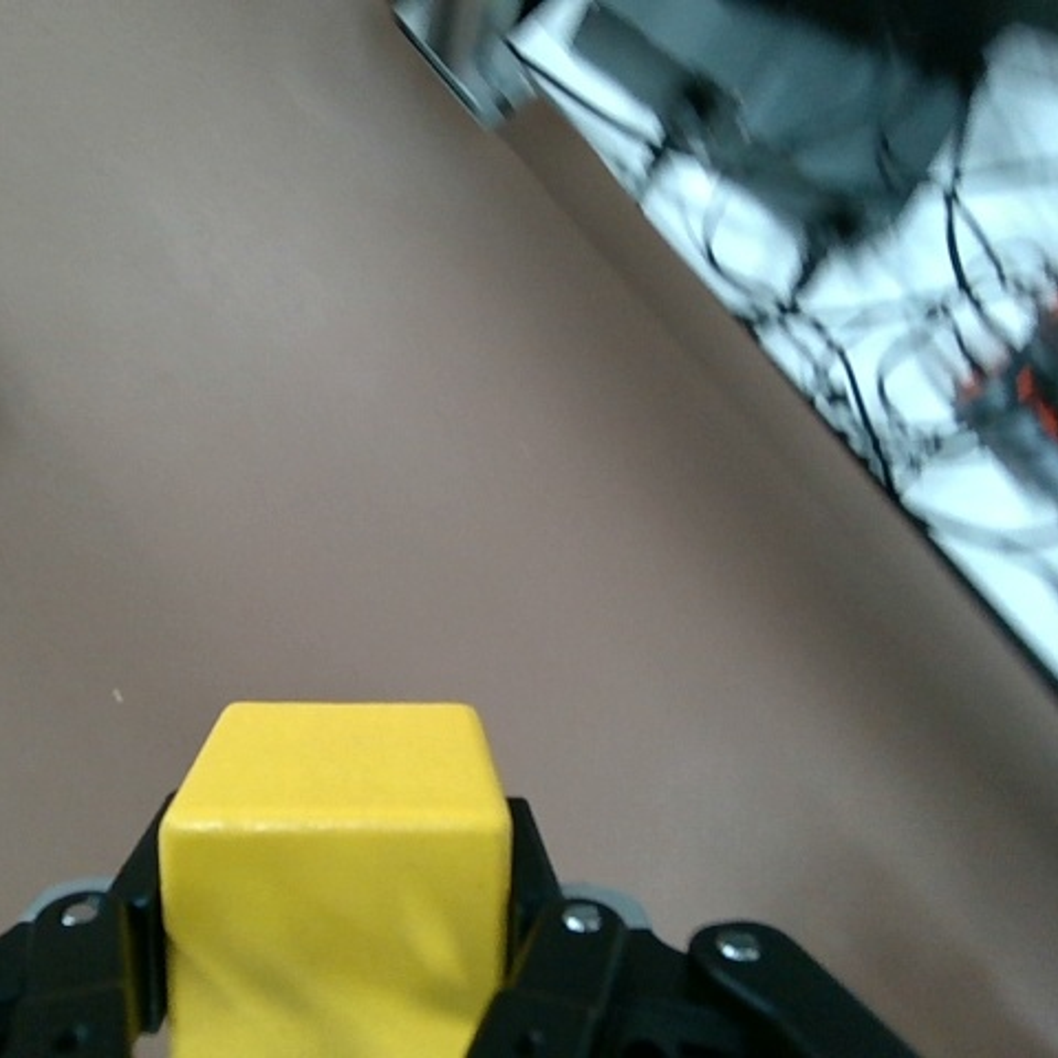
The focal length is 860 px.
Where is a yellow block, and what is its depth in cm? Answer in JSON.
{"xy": [333, 836], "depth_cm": 11.8}
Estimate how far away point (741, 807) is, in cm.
55.5
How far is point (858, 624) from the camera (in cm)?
55.8
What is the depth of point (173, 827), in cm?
11.9
